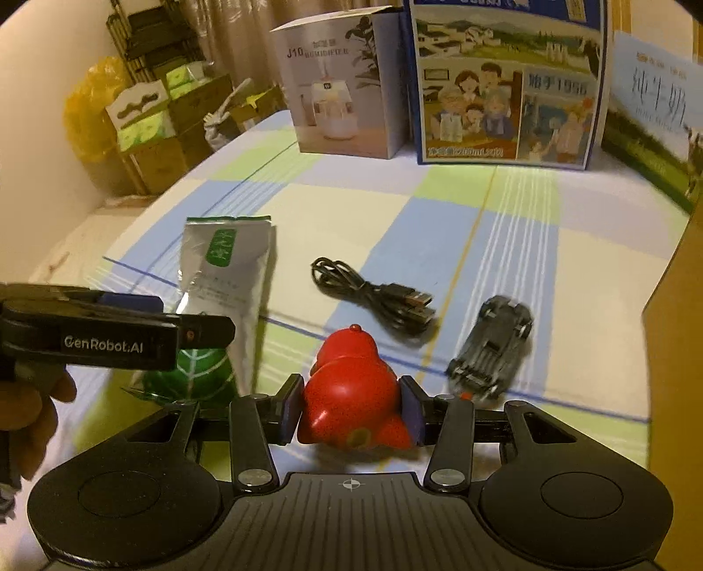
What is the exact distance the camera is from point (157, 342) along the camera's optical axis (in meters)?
0.113

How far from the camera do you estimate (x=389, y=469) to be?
15.1cm

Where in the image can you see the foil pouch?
(229,272)

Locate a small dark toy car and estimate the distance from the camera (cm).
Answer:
(492, 347), 16.6 cm

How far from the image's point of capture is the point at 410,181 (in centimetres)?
32.2

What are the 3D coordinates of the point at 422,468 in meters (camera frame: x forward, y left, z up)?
(0.150, -0.036, -0.083)

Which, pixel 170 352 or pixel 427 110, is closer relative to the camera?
pixel 170 352

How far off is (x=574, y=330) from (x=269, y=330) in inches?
8.23

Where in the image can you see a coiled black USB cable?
(374, 297)

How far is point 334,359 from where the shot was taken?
0.136 metres

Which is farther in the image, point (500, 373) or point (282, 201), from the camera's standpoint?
point (282, 201)

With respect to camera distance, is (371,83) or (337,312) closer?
(337,312)

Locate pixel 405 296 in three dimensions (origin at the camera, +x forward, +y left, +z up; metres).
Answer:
(0.193, -0.032, 0.005)

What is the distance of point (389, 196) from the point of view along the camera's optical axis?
1.009 ft

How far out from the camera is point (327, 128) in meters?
0.363

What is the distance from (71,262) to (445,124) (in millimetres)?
1338

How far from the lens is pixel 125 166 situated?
1020mm

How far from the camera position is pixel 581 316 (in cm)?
18.9

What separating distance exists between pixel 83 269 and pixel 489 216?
1.211 m

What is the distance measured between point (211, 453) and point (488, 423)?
15.2 centimetres
